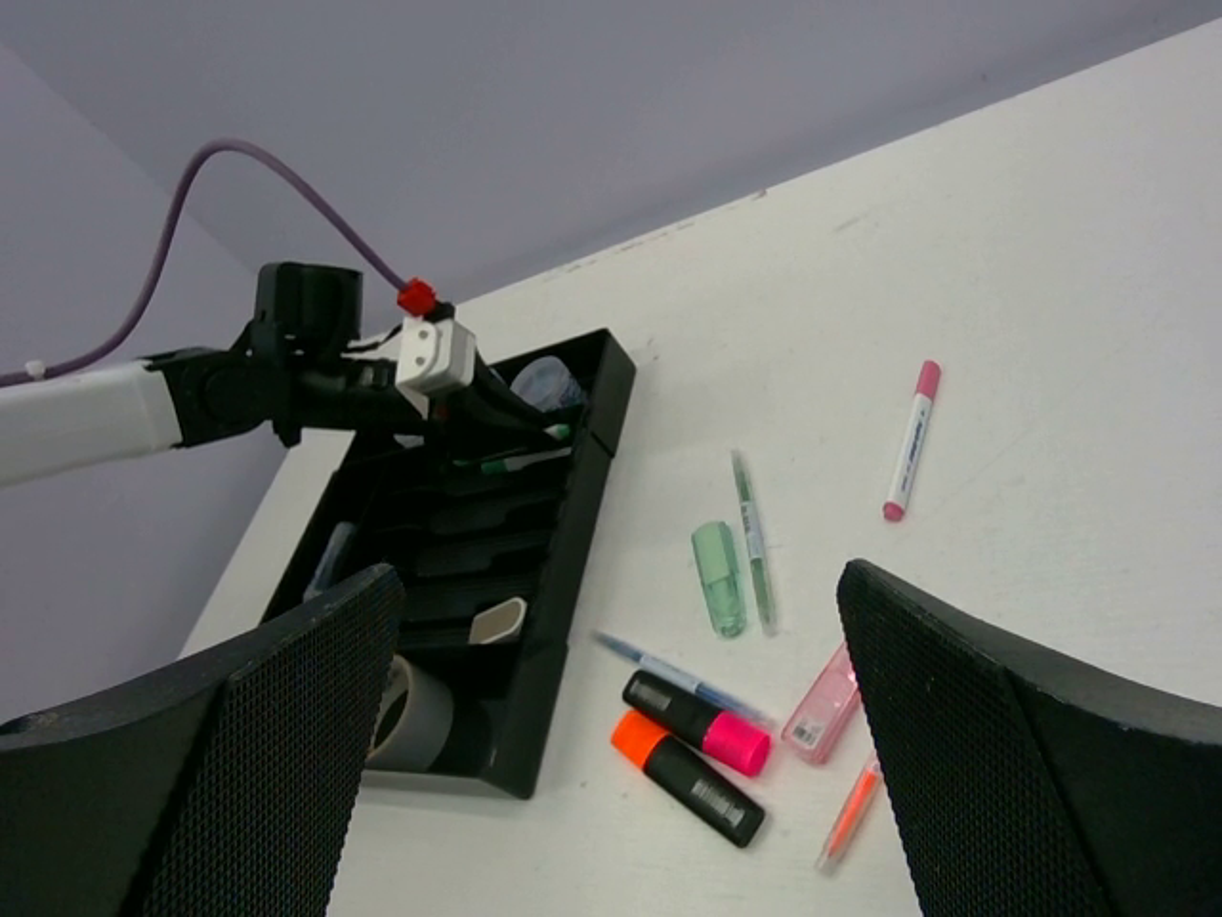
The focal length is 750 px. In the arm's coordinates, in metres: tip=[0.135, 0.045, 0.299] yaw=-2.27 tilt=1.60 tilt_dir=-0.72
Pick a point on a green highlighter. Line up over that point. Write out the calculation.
Green highlighter: pixel (711, 539)
Spot straight below the gripper: (964, 877)
Offset right in the image ≈ -0.103 m
Offset up in the image ≈ 0.220 m
Image right, in the arm's axes = (cos(yaw), sin(yaw)) = (cos(-2.27), sin(-2.27)) = (-0.644, -0.765)
Image up, in the arm's axes = (-sin(yaw), cos(yaw)) = (0.765, -0.644)
Move = offset right × image right + offset up × image up = -0.103 × (-0.644, -0.765) + 0.220 × (0.765, -0.644) = (0.235, -0.063) m
Target = tip + move = (0.135, 0.045) + (0.235, -0.063) = (0.370, -0.018) m
Distance to move = √(0.235² + (-0.063)²) = 0.243 m
Lined up before the move (within 0.02 m)? 0.243 ≥ 0.02, so no
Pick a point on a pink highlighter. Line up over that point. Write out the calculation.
Pink highlighter: pixel (816, 725)
Spot straight below the gripper: (964, 877)
Offset right in the image ≈ -0.052 m
Offset up in the image ≈ 0.078 m
Image right, in the arm's axes = (cos(yaw), sin(yaw)) = (cos(-2.27), sin(-2.27)) = (-0.644, -0.765)
Image up, in the arm's axes = (-sin(yaw), cos(yaw)) = (0.765, -0.644)
Move = offset right × image right + offset up × image up = -0.052 × (-0.644, -0.765) + 0.078 × (0.765, -0.644) = (0.093, -0.010) m
Target = tip + move = (0.135, 0.045) + (0.093, -0.010) = (0.228, 0.035) m
Distance to move = √(0.093² + (-0.010)²) = 0.094 m
Lined up before the move (within 0.02 m)? 0.094 ≥ 0.02, so no
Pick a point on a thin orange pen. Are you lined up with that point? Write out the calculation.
Thin orange pen: pixel (863, 791)
Spot straight below the gripper: (964, 877)
Offset right in the image ≈ -0.036 m
Offset up in the image ≈ 0.043 m
Image right, in the arm's axes = (cos(yaw), sin(yaw)) = (cos(-2.27), sin(-2.27)) = (-0.644, -0.765)
Image up, in the arm's axes = (-sin(yaw), cos(yaw)) = (0.765, -0.644)
Move = offset right × image right + offset up × image up = -0.036 × (-0.644, -0.765) + 0.043 × (0.765, -0.644) = (0.056, 0.000) m
Target = tip + move = (0.135, 0.045) + (0.056, 0.000) = (0.191, 0.045) m
Distance to move = √(0.056² + 0.000²) = 0.056 m
Lined up (within 0.02 m)? 0.056 ≥ 0.02, so no
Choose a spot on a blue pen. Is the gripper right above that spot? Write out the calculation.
Blue pen: pixel (652, 663)
Spot straight below the gripper: (964, 877)
Offset right in the image ≈ -0.155 m
Offset up in the image ≈ 0.144 m
Image right, in the arm's axes = (cos(yaw), sin(yaw)) = (cos(-2.27), sin(-2.27)) = (-0.644, -0.765)
Image up, in the arm's axes = (-sin(yaw), cos(yaw)) = (0.765, -0.644)
Move = offset right × image right + offset up × image up = -0.155 × (-0.644, -0.765) + 0.144 × (0.765, -0.644) = (0.210, 0.026) m
Target = tip + move = (0.135, 0.045) + (0.210, 0.026) = (0.345, 0.071) m
Distance to move = √(0.210² + 0.026²) = 0.212 m
Lined up (within 0.02 m)? 0.212 ≥ 0.02, so no
